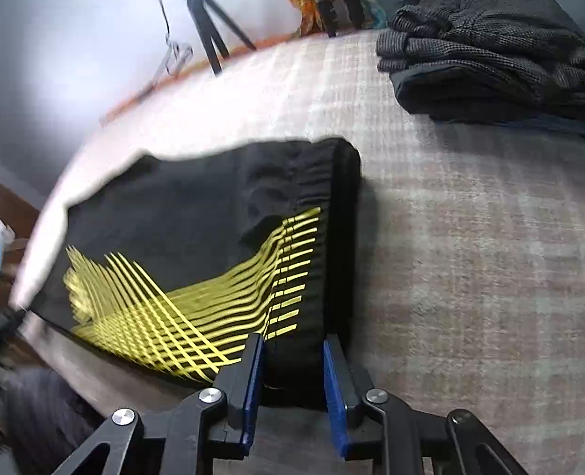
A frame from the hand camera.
Query: Work out how far the spot at pixel column 249, row 18 is from the camera's viewpoint. Reply in plain English.
Result: The spot at pixel column 249, row 18 appears at a camera distance of 43.7 centimeters.
Query: Work out how far the spot at pixel column 107, row 132 is from the camera's viewpoint. Reply in plain English.
Result: The spot at pixel column 107, row 132 appears at a camera distance of 54.2 centimeters.
Query: Work out how far the spot at pixel column 271, row 122 is from the camera's viewpoint. Reply in plain English.
Result: The spot at pixel column 271, row 122 appears at a camera distance of 29.5 centimeters.
Query: Work out how far the spot at pixel column 386, row 50 is from the camera's viewpoint. Reply in plain English.
Result: The spot at pixel column 386, row 50 appears at a camera distance of 21.0 centimeters.
Query: Work out how far the spot at pixel column 520, row 185 is from the camera's viewpoint. Reply in plain English.
Result: The spot at pixel column 520, row 185 appears at a camera distance of 16.9 centimeters.
Query: Work out how far the spot at pixel column 98, row 233 is from the camera's viewpoint. Reply in plain English.
Result: The spot at pixel column 98, row 233 appears at a camera distance of 30.9 centimeters.
